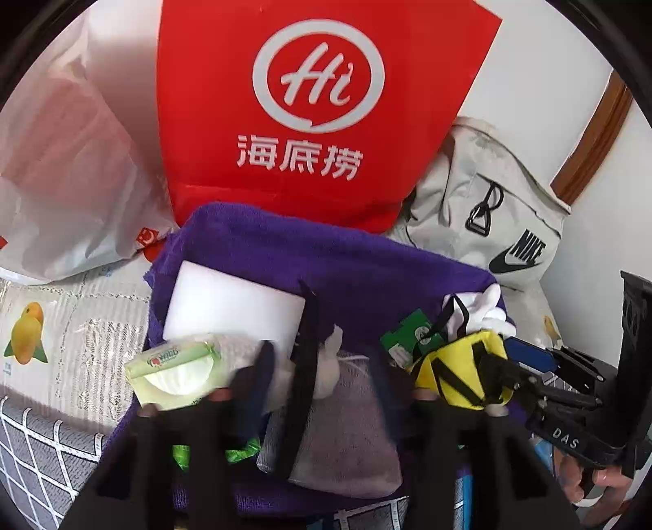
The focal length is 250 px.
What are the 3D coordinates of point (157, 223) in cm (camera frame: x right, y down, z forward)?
(-16.0, -5.8, 20.1)

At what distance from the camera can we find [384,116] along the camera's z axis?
0.485ft

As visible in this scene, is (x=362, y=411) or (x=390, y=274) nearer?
(x=362, y=411)

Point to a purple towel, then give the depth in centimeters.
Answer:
(334, 261), 23.0 centimeters

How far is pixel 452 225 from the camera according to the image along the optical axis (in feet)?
0.799

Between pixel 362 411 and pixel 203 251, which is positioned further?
pixel 203 251

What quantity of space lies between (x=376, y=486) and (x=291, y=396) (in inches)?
3.04

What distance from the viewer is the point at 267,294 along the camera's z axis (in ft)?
0.476

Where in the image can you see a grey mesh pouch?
[346,424]

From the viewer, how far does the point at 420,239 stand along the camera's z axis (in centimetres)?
28.2

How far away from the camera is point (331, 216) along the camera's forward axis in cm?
22.8

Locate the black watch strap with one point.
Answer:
[303,367]

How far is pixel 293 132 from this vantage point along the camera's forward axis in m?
0.154

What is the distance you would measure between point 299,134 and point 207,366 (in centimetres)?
16.0

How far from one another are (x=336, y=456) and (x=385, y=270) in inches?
6.91

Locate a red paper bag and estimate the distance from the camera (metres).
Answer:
[309, 110], 0.141 metres

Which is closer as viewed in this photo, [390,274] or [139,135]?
[139,135]

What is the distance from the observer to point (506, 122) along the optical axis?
262 millimetres

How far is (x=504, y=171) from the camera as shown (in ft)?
0.669

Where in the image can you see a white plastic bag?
[60,171]

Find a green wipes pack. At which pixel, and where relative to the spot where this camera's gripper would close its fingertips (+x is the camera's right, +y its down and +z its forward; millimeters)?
(175,371), offset (-72, 9, -27)

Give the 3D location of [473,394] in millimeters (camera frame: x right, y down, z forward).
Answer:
(125, 91, 163)

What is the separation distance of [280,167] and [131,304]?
16.7 centimetres
